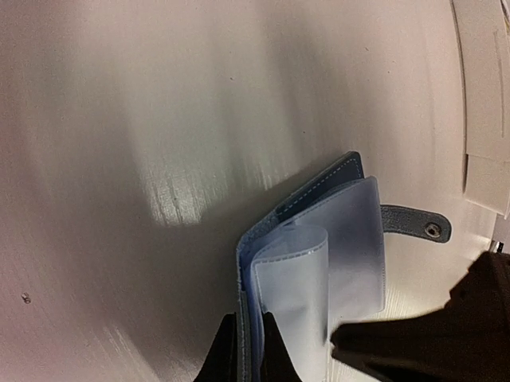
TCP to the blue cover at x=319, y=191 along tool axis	0.047 meters
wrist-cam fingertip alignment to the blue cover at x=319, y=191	0.033 meters right and 0.033 meters up
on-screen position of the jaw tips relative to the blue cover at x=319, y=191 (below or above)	below
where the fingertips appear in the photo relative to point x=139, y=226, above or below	below
